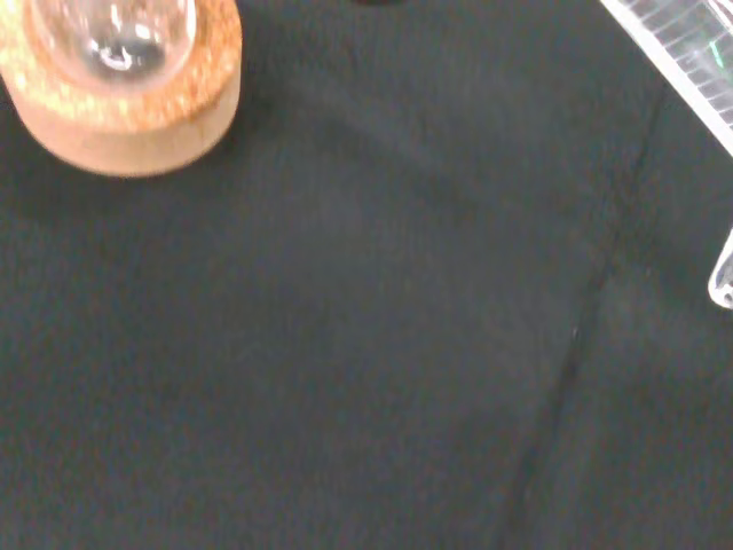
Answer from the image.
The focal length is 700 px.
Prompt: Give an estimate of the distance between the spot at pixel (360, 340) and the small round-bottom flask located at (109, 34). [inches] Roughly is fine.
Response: approx. 5 inches

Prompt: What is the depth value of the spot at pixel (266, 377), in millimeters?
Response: approx. 232 millimeters

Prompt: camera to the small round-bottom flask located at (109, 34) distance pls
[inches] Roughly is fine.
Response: approx. 9 inches

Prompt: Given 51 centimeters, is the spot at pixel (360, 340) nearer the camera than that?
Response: yes

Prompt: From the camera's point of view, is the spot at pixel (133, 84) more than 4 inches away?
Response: yes

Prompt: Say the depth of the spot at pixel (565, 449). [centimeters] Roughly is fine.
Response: approx. 25 centimeters

